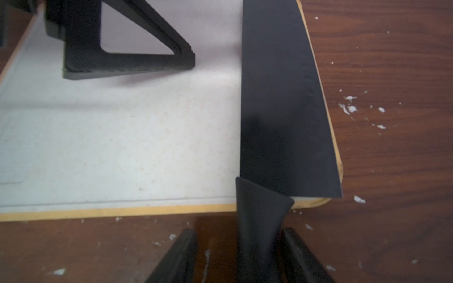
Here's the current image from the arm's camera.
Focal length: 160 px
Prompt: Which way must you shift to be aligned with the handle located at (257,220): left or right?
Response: right

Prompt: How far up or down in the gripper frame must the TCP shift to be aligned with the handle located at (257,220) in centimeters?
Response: up 0.4

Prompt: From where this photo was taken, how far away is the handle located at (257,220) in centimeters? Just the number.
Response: 9.8

